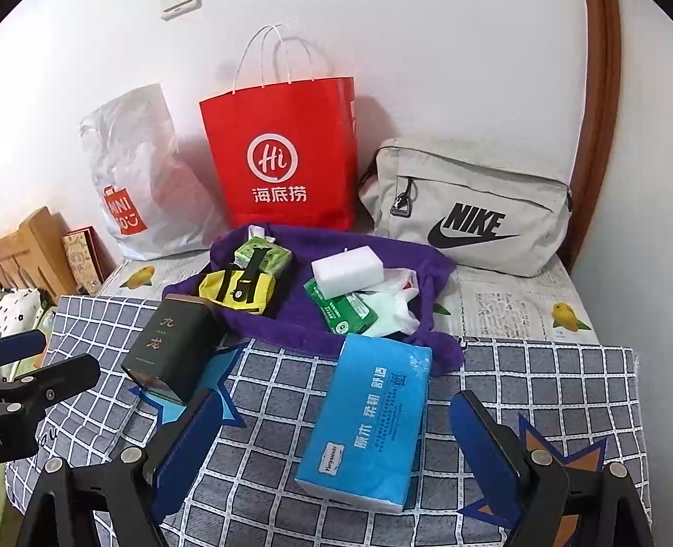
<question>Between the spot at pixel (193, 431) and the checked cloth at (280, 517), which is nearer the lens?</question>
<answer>The spot at pixel (193, 431)</answer>
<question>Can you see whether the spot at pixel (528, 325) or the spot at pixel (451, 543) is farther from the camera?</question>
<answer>The spot at pixel (528, 325)</answer>
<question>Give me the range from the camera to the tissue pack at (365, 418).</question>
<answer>228mm</answer>
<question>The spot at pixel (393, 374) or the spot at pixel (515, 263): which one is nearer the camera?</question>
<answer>The spot at pixel (393, 374)</answer>
